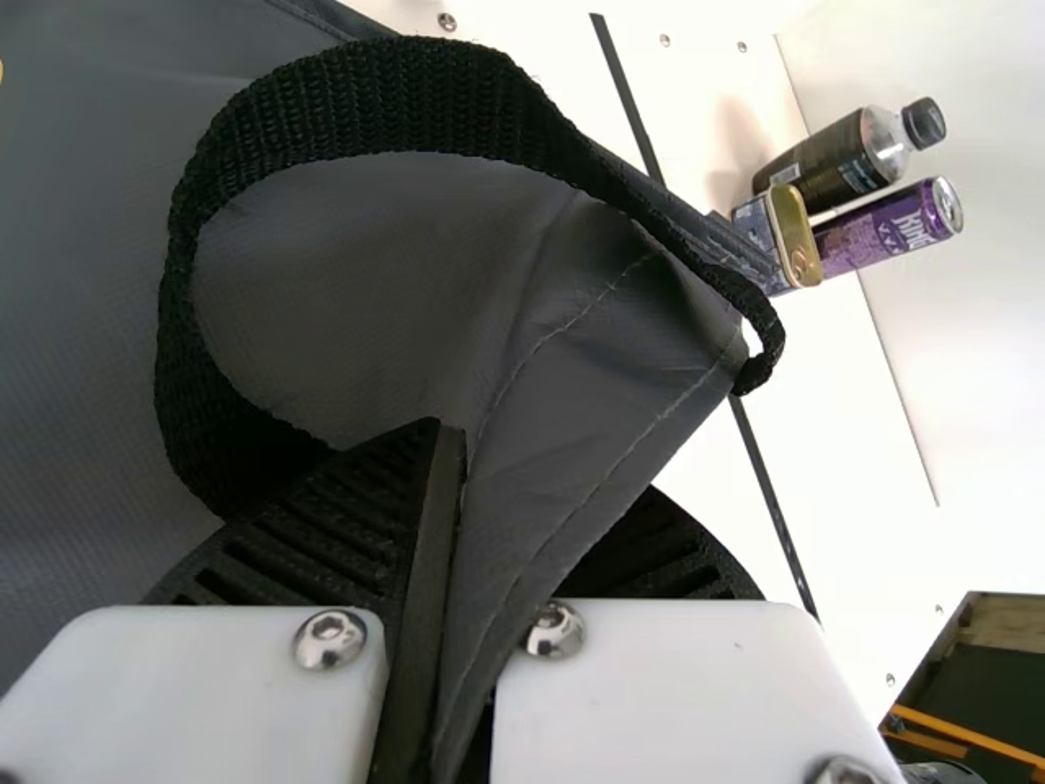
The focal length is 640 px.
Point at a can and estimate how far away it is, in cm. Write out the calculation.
Position in the image: (920, 216)
Edges: (878, 199), (897, 254)
Size in the image = sqrt((897 - 878)**2 + (254 - 199)**2) = 58 px
Physical size ~ 5.3 cm
Depth = focal length * physical size / size in the image = 640 * 5.3 / 58 = 58.5 cm
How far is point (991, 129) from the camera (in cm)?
63.5
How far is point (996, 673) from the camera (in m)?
1.764
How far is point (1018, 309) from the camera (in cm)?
66.1
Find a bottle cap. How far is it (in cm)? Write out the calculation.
Position in the image: (923, 118)
Edges: (915, 101), (933, 143)
Size in the image = sqrt((933 - 915)**2 + (143 - 101)**2) = 46 px
Physical size ~ 4.0 cm
Depth = focal length * physical size / size in the image = 640 * 4.0 / 46 = 55.7 cm
